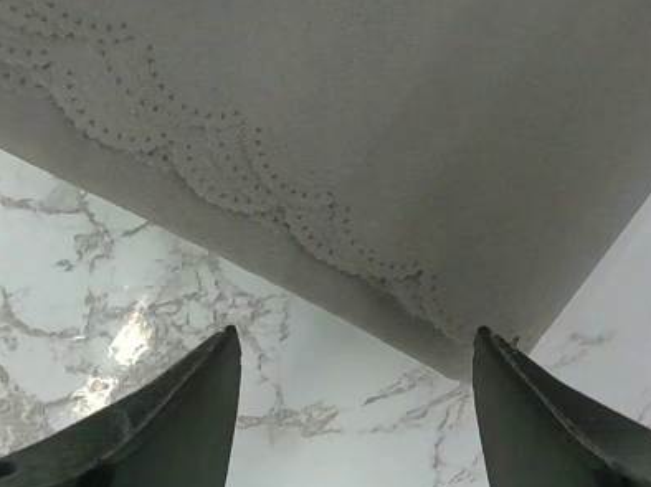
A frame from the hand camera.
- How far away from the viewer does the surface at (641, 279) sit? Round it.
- Approx. 22 cm.
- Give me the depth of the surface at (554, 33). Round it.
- Approx. 18 cm.
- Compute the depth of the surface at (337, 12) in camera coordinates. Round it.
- Approx. 17 cm.
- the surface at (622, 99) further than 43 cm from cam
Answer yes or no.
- No.
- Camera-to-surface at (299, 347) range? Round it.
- Approx. 21 cm.
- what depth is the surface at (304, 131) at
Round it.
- Approx. 18 cm.
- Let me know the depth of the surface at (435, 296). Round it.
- Approx. 18 cm.
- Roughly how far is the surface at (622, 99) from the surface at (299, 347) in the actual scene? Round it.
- Approx. 12 cm.
